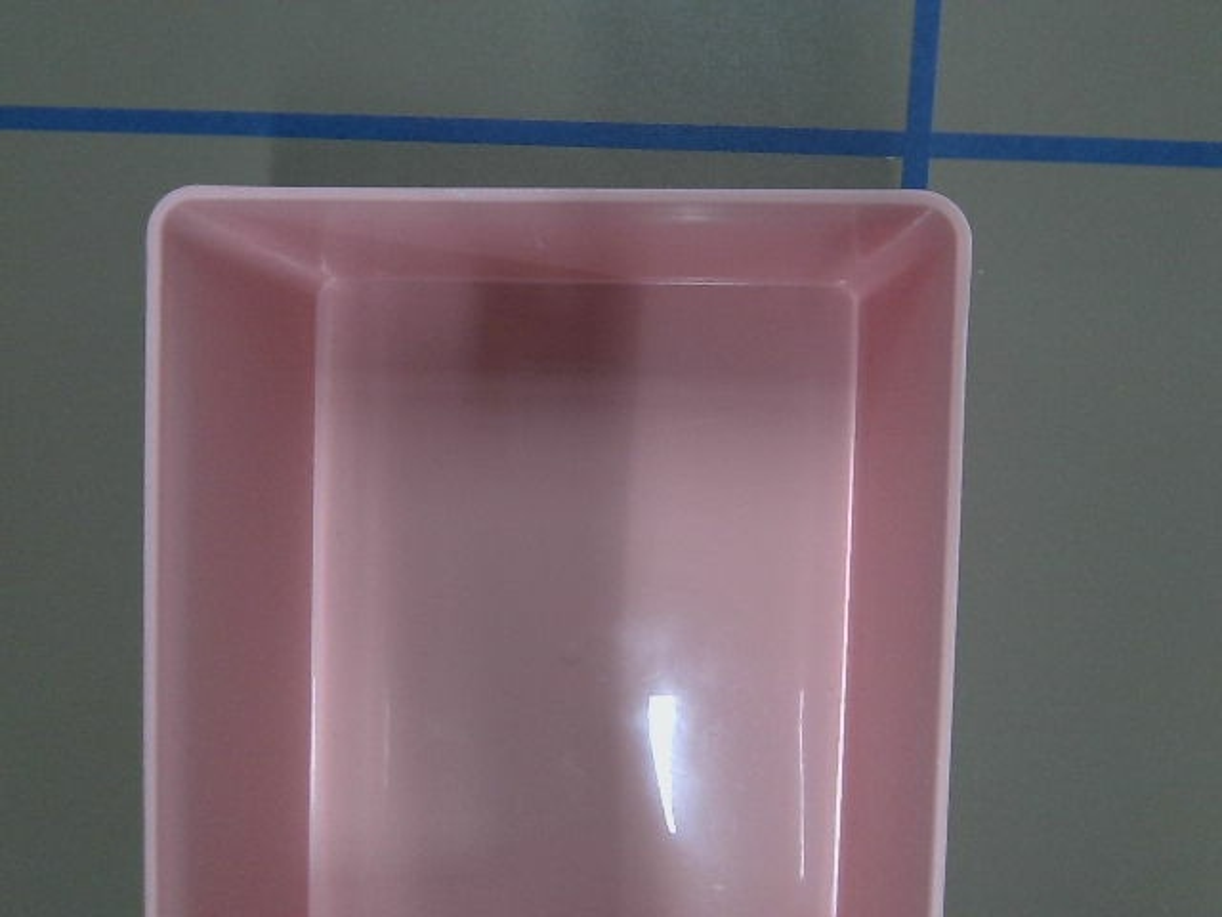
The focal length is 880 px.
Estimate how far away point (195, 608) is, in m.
0.296
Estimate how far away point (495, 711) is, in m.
0.370
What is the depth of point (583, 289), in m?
0.361
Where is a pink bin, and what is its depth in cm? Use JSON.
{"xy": [554, 495], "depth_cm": 36.5}
